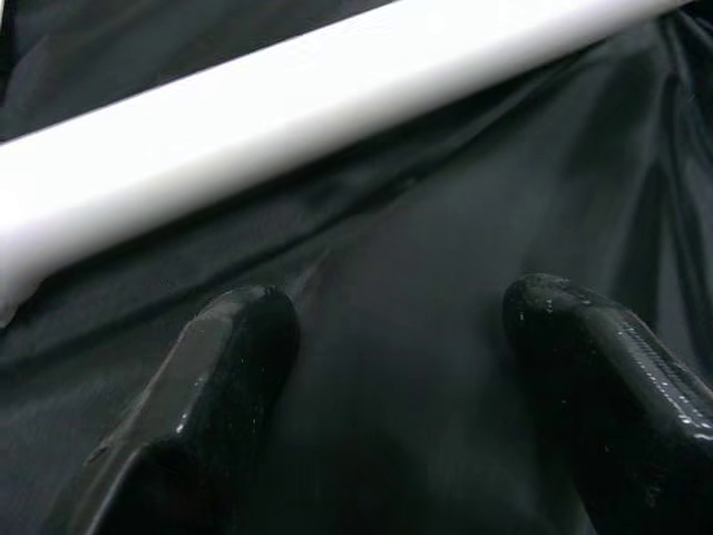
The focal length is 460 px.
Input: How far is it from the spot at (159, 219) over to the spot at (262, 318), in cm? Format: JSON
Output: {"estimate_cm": 4.4}
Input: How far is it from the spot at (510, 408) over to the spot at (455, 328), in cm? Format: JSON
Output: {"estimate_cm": 2.1}
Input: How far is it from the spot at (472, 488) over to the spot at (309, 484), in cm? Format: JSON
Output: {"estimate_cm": 3.3}
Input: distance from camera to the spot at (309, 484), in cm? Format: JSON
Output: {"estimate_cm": 9.0}
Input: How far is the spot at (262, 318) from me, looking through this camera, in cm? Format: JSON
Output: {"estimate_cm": 8.3}
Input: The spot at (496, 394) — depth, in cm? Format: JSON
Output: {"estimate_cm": 9.9}
